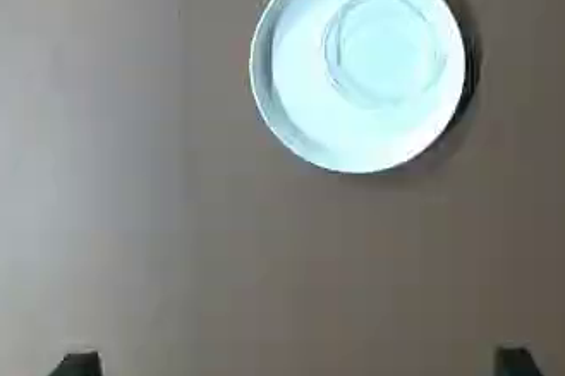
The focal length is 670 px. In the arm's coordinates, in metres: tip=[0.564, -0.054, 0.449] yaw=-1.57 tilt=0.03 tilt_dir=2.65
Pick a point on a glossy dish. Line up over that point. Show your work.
Glossy dish: at (358, 66)
Going straight down, the gripper lands at: (339, 114)
Offset right in the image ≈ 0.017 m
Offset up in the image ≈ 0.042 m
Image right, in the arm's axes = (cos(yaw), sin(yaw)) = (cos(-1.57), sin(-1.57)) = (0.001, -1.000)
Image up, in the arm's axes = (-sin(yaw), cos(yaw)) = (1.000, 0.001)
Move = offset right × image right + offset up × image up = 0.017 × (0.001, -1.000) + 0.042 × (1.000, 0.001) = (0.042, -0.017) m
Goal = tip + move = (0.564, -0.054) + (0.042, -0.017) = (0.606, -0.071) m
Distance to move = √(0.042² + (-0.017)²) = 0.045 m
Lined up already (within 0.02 m)? 0.045 ≥ 0.02, so no
